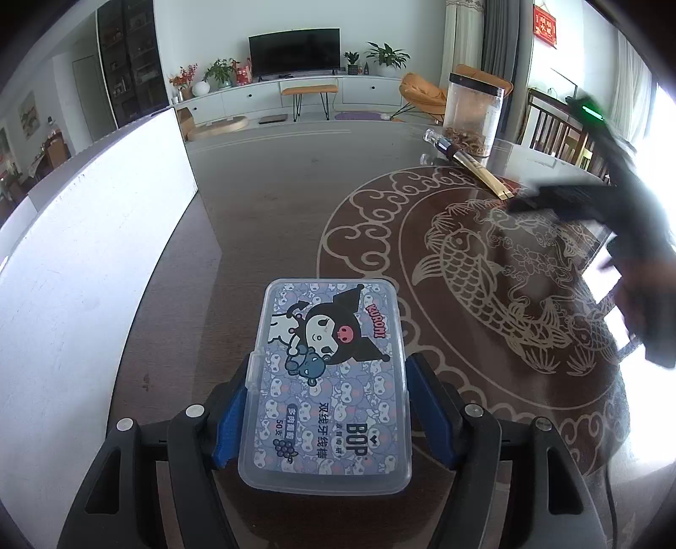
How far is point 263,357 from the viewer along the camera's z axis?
0.097 metres

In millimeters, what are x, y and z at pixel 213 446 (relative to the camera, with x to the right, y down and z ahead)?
(-34, 45, 61)

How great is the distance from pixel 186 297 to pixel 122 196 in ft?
0.279

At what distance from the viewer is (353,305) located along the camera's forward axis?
0.358ft

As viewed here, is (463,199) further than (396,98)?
No

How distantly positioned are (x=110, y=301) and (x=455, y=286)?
218 millimetres

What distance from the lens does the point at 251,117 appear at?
211.3 cm

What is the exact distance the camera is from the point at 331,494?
0.068 m

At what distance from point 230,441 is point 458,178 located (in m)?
0.306

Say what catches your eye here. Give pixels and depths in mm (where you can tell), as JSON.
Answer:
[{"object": "large white flat panel", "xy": [84, 254]}, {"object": "purple cartoon lid", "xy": [325, 380], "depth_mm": 91}, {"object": "black television", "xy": [295, 51]}]

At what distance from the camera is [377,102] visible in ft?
6.671

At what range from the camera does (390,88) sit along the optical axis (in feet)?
6.279

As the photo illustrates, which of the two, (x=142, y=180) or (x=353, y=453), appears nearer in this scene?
(x=353, y=453)

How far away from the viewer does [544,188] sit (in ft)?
0.468

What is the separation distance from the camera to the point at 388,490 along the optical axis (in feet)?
0.220

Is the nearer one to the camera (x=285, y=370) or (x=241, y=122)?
(x=285, y=370)

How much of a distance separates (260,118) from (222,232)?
2644 mm

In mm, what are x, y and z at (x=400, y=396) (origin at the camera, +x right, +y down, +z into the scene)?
(25, 37, 87)
